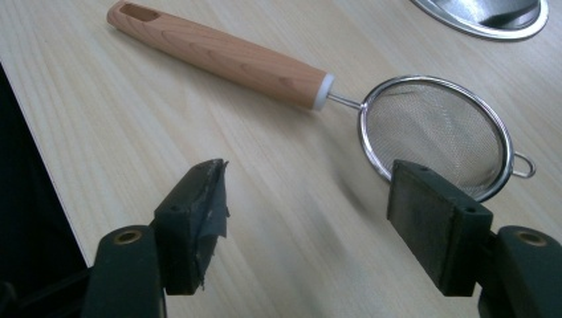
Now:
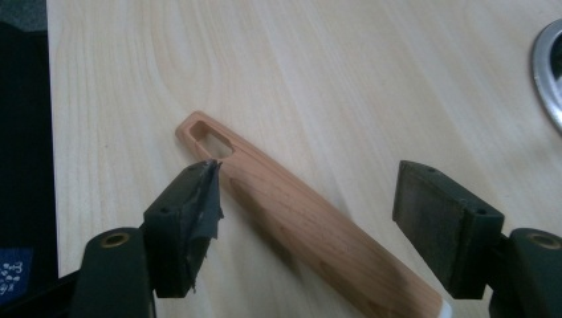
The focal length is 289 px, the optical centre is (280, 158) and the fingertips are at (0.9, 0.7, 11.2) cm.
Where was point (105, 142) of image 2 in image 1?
[43, 38]
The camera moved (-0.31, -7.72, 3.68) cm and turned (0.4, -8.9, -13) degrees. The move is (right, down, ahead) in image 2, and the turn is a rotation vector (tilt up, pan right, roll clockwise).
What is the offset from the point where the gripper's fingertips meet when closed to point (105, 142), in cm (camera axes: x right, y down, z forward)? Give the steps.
Same point in image 1: (43, 38)
Lens distortion: small
Without the rotation = (43, 38) rotated by (-0.4, 8.9, 13) degrees = (139, 11)
Disparity in y = 11 − 142 = -131 px
Pixels from centre = 11 − 158 = -147 px
Depth = (focal length × move down − pixels from centre × move ahead) ÷ disparity = (289 × (-7.72) − (-147) × 3.68) ÷ (-131) = (-2231.08 − (-540.96)) ÷ (-131) = -1690.12 ÷ (-131) = 12.9 cm
Right of the camera = (x − centre x) × depth ÷ focal length = (105 − 280) × 12.9 ÷ 289 = -7.8 cm
Down from the camera = (y − centre y) × depth ÷ focal length = (142 − 158) × 12.9 ÷ 289 = -0.7 cm
From the fingertips = (right, down, depth) − fingertips = (-7.8, -0.7, 12.9) − (0.9, 0.7, 11.2) = (-8.7, -1.4, 1.7) cm
Is that point where the fingertips would close? no
